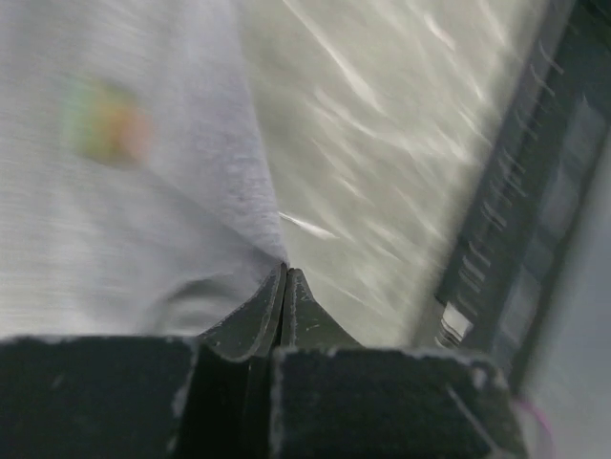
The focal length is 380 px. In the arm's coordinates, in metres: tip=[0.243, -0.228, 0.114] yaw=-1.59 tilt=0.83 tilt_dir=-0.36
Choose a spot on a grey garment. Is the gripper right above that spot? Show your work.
Grey garment: pixel (100, 243)
Going straight down, the gripper lands at: (241, 240)
Error right in the picture ≈ -0.080 m
Error up in the picture ≈ 0.004 m
Picture right, in the arm's axes = (cos(yaw), sin(yaw)) = (cos(-1.59), sin(-1.59)) = (-0.019, -1.000)
Picture up, in the arm's axes = (-sin(yaw), cos(yaw)) = (1.000, -0.019)
Move = error right · picture right + error up · picture up = -0.080 · (-0.019, -1.000) + 0.004 · (1.000, -0.019) = (0.006, 0.080) m
New position = tip + move = (0.243, -0.228) + (0.006, 0.080) = (0.249, -0.148) m
Length of the move = √(0.006² + 0.080²) = 0.080 m
Lined up (within 0.02 m)? 0.080 ≥ 0.02, so no
